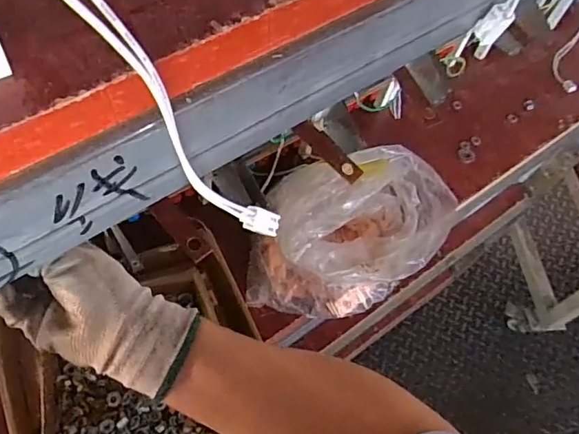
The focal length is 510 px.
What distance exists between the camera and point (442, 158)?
2.234ft

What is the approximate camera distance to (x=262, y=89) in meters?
0.156

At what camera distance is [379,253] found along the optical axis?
54.8 cm

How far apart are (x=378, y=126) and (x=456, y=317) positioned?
1.107m

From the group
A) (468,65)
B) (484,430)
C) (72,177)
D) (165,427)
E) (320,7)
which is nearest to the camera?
(72,177)

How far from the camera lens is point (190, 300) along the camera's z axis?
47.0 cm

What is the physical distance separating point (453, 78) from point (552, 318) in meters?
1.123

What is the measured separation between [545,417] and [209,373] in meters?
1.497

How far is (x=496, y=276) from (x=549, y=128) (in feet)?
3.443

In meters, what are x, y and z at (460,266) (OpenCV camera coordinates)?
(0.487, 0.150, 1.514)

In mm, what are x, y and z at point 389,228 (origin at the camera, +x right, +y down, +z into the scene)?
(108, 14, 575)

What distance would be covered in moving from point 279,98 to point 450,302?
1601mm

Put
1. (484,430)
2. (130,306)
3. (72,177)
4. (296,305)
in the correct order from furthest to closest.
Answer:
(484,430), (296,305), (130,306), (72,177)

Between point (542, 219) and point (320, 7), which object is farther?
point (542, 219)

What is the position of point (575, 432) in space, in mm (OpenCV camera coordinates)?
(814, 624, 1503)

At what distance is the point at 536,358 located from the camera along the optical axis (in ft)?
5.204

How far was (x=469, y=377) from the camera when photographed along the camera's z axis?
4.992 feet

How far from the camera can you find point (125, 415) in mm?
375

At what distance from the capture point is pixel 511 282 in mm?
1664

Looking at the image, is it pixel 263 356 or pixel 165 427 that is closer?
pixel 263 356

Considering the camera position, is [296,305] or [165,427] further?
[296,305]

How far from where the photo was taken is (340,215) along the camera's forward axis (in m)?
0.513

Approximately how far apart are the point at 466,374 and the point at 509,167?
3.290 feet
